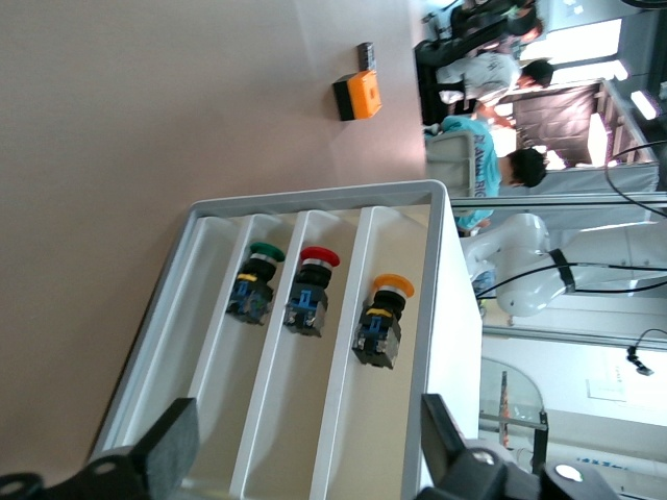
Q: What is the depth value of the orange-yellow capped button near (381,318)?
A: ~338 millimeters
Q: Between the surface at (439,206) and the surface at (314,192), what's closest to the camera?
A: The surface at (439,206)
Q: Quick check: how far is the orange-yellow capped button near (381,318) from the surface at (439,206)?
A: ~104 millimeters
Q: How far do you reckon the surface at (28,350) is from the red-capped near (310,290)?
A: ~224 millimeters
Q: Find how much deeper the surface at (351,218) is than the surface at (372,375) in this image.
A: ~61 millimeters
